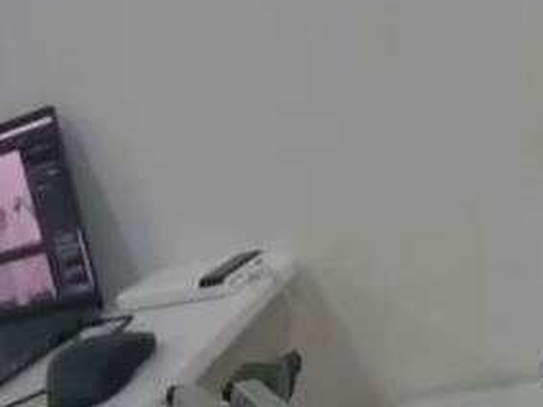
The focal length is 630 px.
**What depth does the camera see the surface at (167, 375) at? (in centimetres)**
It's 52.8 centimetres away.

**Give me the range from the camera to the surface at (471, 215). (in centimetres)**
It's about 64.6 centimetres away.

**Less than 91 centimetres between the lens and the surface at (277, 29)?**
Yep

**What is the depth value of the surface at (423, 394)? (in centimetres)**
The camera is 71.8 centimetres from the surface at (423, 394).

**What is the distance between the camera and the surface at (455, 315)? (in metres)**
Roughly 0.679 metres.

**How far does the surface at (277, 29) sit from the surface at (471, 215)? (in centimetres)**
About 28.6 centimetres apart.

